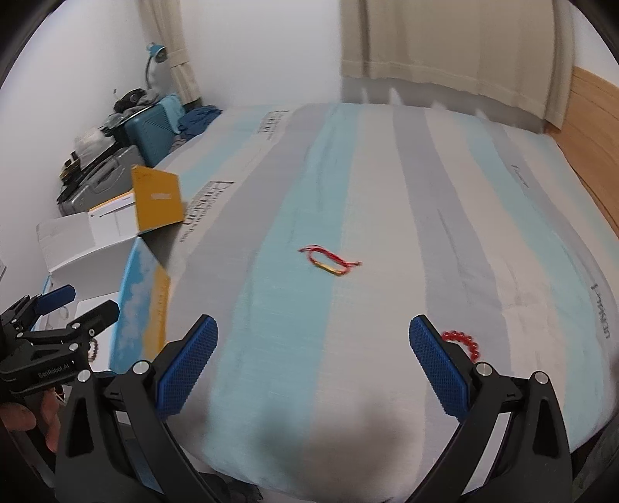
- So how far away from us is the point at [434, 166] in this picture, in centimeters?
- Roughly 62.8 cm.
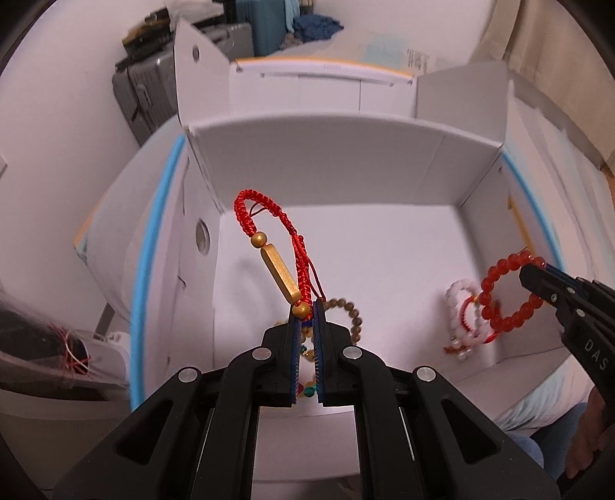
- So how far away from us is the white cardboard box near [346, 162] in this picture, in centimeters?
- Roughly 21.7 cm.
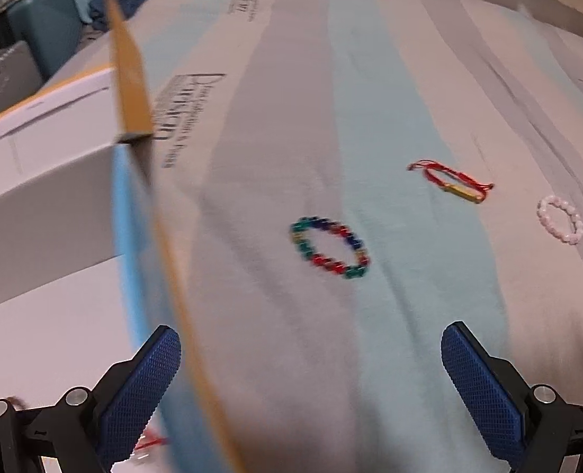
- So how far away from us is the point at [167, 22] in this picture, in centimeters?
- Roughly 71.9 cm.
